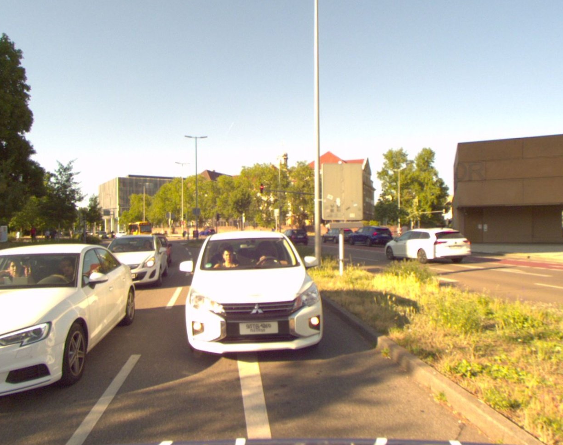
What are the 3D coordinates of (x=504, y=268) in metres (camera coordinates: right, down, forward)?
(8.12, 1.75, 16.32)

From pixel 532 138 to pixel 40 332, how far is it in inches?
1335

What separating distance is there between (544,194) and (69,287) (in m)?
32.6

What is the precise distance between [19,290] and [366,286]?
8086mm

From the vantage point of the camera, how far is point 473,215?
35.3 metres

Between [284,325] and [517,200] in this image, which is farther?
[517,200]

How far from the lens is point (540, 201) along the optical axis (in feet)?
100

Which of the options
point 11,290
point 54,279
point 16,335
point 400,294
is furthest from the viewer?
point 400,294

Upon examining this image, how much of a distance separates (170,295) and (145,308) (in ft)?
5.58

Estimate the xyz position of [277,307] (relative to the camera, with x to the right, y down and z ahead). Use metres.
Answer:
(-0.07, 0.95, 4.62)

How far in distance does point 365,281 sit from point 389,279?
706 millimetres

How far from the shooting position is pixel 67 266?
4.97m

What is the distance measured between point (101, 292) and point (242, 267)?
3.03m

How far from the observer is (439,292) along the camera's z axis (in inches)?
394

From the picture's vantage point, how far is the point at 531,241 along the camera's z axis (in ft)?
111

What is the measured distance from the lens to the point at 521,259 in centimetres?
2053

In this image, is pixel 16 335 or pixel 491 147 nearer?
pixel 16 335

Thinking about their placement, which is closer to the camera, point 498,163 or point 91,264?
point 91,264

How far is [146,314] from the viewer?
8044 mm

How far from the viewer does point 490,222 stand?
3475 centimetres

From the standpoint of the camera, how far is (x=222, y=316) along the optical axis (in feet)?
14.8

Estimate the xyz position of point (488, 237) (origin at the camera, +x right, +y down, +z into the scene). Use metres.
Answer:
(16.06, 1.28, 34.79)

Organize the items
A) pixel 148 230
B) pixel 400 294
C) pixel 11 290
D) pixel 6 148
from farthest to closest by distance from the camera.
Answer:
pixel 148 230 > pixel 6 148 > pixel 400 294 > pixel 11 290
